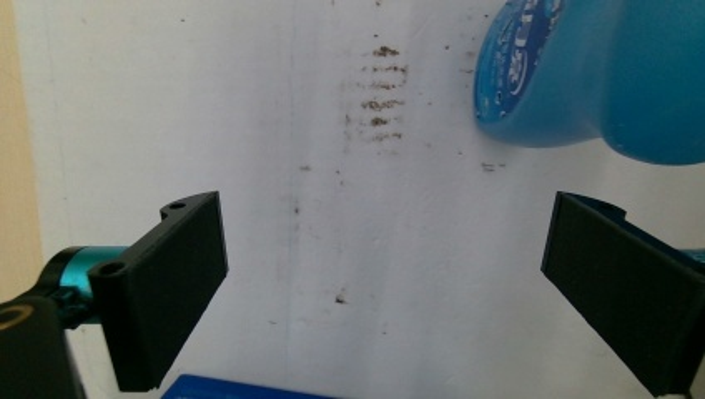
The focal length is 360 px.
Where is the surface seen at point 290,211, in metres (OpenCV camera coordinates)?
(-0.046, 0.009, 0.265)

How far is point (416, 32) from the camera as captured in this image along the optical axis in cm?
23.3

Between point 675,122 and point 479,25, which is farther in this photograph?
point 479,25

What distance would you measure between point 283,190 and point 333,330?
0.115 m

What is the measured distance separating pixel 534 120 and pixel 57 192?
0.334 metres

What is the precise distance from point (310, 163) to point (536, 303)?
0.631ft

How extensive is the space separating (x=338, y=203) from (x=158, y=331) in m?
0.192

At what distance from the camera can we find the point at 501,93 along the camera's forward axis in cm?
18.2

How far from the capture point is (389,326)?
275 millimetres

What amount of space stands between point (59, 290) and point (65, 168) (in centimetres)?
26.4

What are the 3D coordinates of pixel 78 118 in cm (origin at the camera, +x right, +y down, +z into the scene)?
(-20.3, -6.0, 26.6)

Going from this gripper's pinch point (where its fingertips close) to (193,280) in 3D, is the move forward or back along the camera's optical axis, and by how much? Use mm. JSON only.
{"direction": "back", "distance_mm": 28}

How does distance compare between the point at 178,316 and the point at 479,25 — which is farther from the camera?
the point at 479,25

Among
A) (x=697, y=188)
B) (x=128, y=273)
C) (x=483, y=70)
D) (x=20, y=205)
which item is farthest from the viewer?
(x=20, y=205)

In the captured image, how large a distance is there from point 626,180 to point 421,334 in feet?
0.583

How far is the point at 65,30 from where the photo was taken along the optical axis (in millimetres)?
254

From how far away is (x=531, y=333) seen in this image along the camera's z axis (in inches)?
10.49

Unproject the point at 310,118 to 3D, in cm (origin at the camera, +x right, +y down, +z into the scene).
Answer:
(-3.0, -5.6, 25.0)

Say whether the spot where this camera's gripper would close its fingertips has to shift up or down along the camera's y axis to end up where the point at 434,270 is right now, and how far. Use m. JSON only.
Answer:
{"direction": "down", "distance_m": 0.044}

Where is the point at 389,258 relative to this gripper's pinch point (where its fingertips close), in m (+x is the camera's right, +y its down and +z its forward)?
(0.018, 0.036, 0.151)

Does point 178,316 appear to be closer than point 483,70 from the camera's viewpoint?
Yes

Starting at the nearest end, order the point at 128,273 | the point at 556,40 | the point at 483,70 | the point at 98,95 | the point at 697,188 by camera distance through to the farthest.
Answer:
the point at 128,273
the point at 556,40
the point at 483,70
the point at 697,188
the point at 98,95

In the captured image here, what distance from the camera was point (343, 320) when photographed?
0.911 feet

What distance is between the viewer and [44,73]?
261mm

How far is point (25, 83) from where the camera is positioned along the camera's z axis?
0.264 meters

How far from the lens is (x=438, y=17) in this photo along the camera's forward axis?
0.230m

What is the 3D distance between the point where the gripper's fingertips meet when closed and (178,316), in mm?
62
